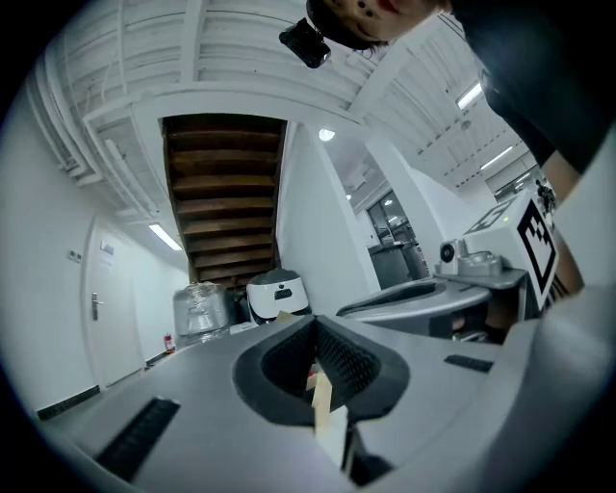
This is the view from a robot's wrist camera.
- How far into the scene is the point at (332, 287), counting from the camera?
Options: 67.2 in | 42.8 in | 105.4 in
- 42.8 in
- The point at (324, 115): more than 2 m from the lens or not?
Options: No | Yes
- No
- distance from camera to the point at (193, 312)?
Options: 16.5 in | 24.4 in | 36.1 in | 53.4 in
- 36.1 in
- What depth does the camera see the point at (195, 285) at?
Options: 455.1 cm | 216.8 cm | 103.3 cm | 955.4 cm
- 103.3 cm
